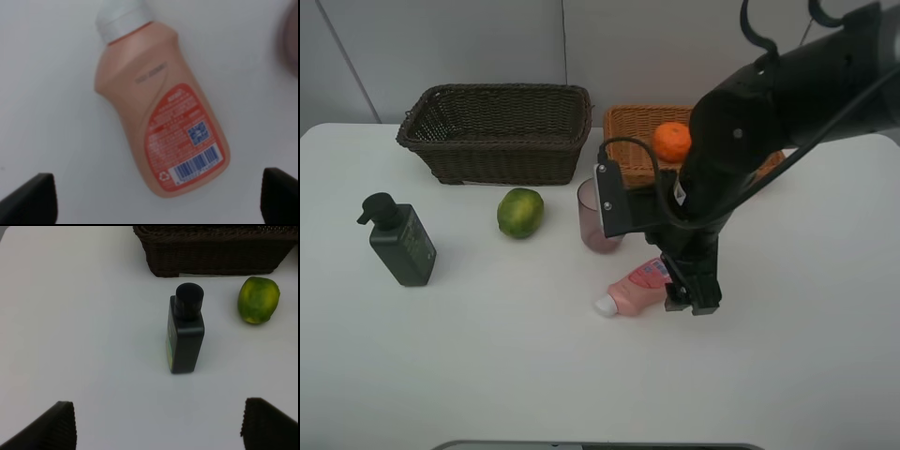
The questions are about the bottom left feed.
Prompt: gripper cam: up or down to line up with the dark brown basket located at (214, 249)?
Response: up

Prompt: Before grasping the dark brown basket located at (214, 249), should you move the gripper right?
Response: yes

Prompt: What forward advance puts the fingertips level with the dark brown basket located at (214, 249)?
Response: approximately 388 millimeters

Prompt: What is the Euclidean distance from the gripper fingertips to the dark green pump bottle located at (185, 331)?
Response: approximately 217 millimeters

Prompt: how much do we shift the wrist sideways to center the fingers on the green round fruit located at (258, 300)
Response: 161 millimeters right

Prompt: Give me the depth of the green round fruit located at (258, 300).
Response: approximately 434 millimeters

